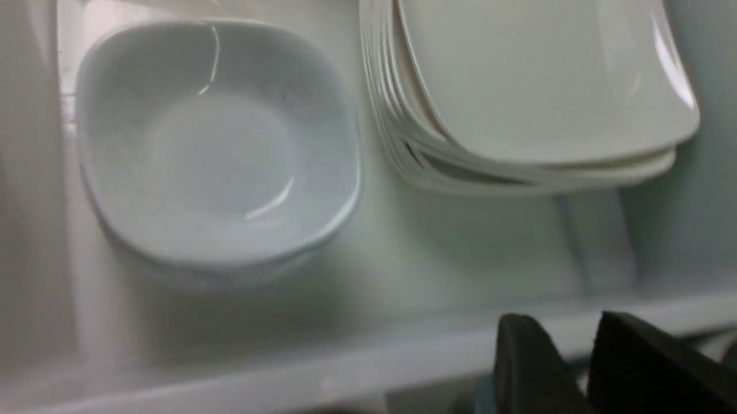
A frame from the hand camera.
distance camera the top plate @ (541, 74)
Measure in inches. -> 14.8
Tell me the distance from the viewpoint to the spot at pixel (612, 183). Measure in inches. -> 14.7
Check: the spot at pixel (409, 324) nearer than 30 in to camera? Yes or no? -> yes
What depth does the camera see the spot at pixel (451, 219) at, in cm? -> 40.8
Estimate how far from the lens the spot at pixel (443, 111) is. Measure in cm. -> 32.4
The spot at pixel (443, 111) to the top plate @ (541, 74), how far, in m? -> 0.100
